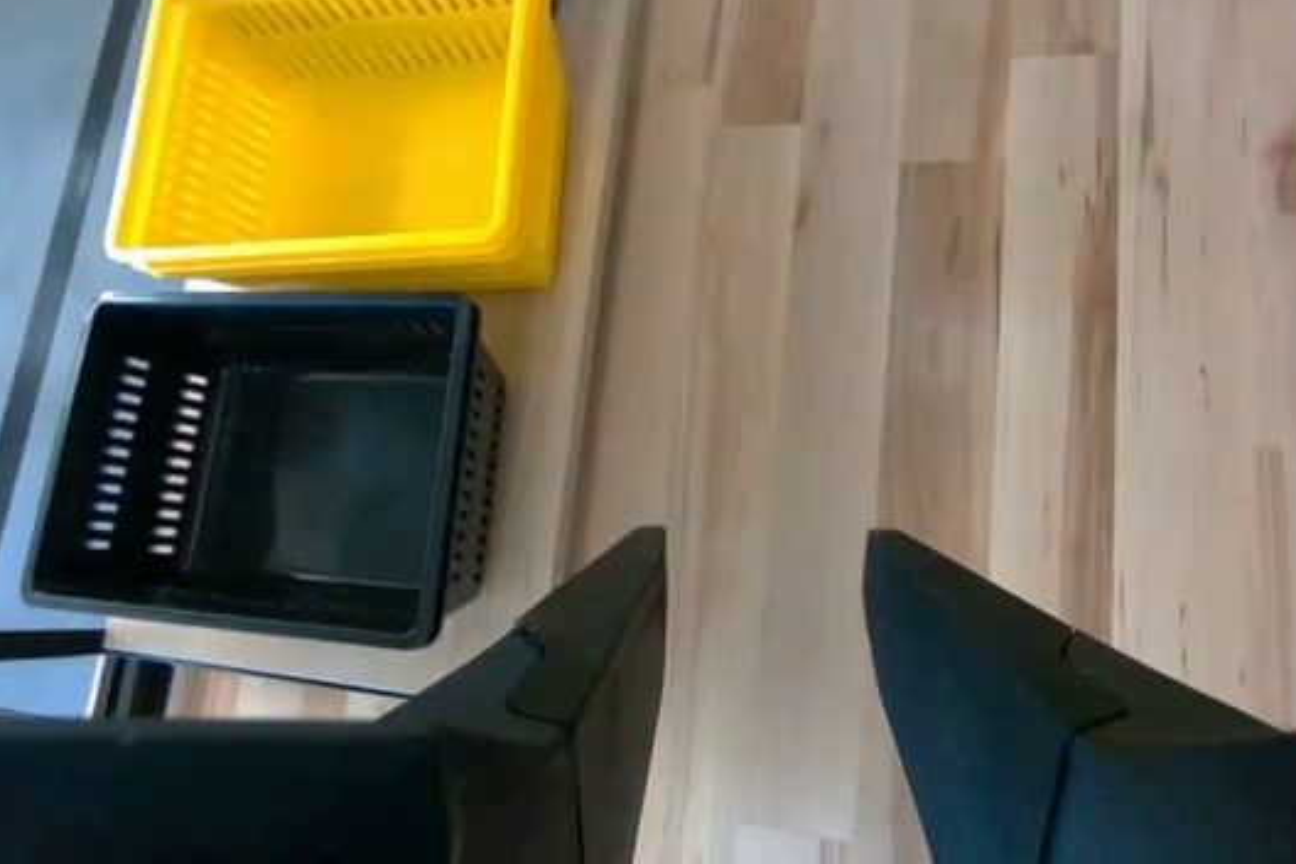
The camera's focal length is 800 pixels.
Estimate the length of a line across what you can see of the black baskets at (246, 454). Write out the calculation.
Actual size ≈ 15.9 cm
Edge pixels: (61, 435), (491, 480)
Apparent size = √((491 − 61)² + (480 − 435)²) = 432 px
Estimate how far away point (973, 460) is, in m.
0.317
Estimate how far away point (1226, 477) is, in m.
0.297
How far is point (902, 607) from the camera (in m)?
0.090
